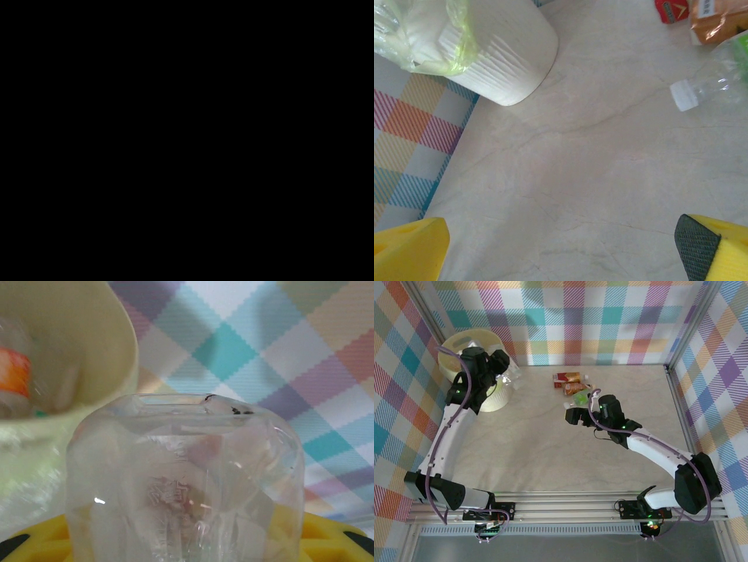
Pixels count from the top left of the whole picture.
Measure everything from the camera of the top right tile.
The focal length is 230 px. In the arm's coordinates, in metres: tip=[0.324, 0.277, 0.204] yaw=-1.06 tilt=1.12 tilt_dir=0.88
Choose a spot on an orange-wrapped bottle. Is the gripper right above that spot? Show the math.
Orange-wrapped bottle: pixel (716, 23)
Going straight down, the gripper lands at: (678, 256)
Gap right in the image ≈ 0.104 m
Gap up in the image ≈ 0.208 m
Image right, in the arm's axes = (cos(yaw), sin(yaw)) = (cos(-1.06), sin(-1.06)) = (0.489, -0.872)
Image up, in the arm's axes = (-sin(yaw), cos(yaw)) = (0.872, 0.489)
Move = gap right × image right + gap up × image up = 0.104 × (0.489, -0.872) + 0.208 × (0.872, 0.489) = (0.232, 0.011) m
New position = tip + move = (0.324, 0.277) + (0.232, 0.011) = (0.556, 0.288) m
Length of the move = √(0.232² + 0.011²) = 0.232 m
Lined up (within 0.02 m)? 0.232 ≥ 0.02, so no
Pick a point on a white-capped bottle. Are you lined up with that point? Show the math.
White-capped bottle: pixel (710, 88)
Going straight down, the gripper lands at: (678, 256)
Gap right in the image ≈ 0.077 m
Gap up in the image ≈ 0.139 m
Image right, in the arm's axes = (cos(yaw), sin(yaw)) = (cos(-1.06), sin(-1.06)) = (0.489, -0.872)
Image up, in the arm's axes = (-sin(yaw), cos(yaw)) = (0.872, 0.489)
Move = gap right × image right + gap up × image up = 0.077 × (0.489, -0.872) + 0.139 × (0.872, 0.489) = (0.159, 0.001) m
New position = tip + move = (0.324, 0.277) + (0.159, 0.001) = (0.483, 0.278) m
Length of the move = √(0.159² + 0.001²) = 0.159 m
Lined up (within 0.02 m)? 0.159 ≥ 0.02, so no
